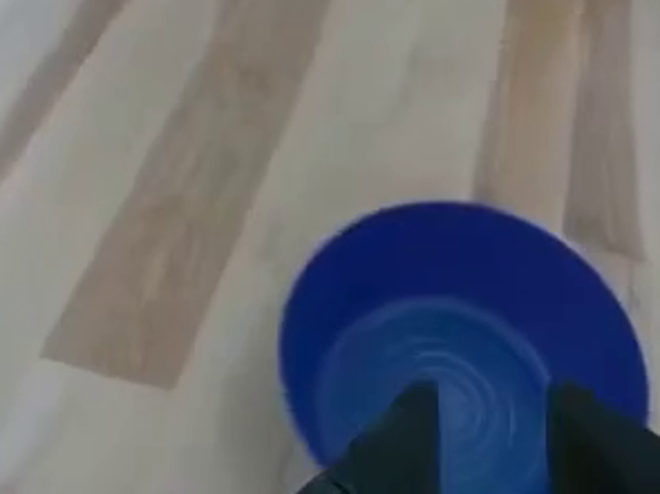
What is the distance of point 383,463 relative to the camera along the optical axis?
7.6 centimetres

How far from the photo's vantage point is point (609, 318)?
24.1 cm

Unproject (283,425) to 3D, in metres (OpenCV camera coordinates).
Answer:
(-0.015, 0.062, 0.252)

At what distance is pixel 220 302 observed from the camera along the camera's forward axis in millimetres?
277

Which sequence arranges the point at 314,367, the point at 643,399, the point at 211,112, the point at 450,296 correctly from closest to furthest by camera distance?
the point at 643,399, the point at 314,367, the point at 450,296, the point at 211,112

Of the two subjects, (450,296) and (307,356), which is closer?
(307,356)

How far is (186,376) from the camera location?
258mm

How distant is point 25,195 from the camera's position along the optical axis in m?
0.294

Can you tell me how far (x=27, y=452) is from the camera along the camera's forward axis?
0.238 meters

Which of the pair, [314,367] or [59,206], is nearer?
[314,367]

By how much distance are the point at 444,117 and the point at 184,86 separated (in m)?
0.120

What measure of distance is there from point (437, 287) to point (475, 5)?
0.201 m

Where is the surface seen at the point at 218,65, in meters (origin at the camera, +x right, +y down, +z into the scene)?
(-0.050, -0.083, 0.348)

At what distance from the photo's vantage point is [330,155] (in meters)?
0.326

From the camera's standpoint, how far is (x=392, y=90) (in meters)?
0.355

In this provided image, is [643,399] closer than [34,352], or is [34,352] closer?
[643,399]

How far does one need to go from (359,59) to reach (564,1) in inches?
5.65

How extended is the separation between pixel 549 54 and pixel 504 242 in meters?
0.175

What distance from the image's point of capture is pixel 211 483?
0.781ft

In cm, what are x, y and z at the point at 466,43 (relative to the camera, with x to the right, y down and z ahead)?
(7.3, -10.7, 38.3)

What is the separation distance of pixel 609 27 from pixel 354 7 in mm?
151

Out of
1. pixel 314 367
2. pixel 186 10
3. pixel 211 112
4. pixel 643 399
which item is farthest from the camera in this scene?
pixel 186 10

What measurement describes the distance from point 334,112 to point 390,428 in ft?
0.876
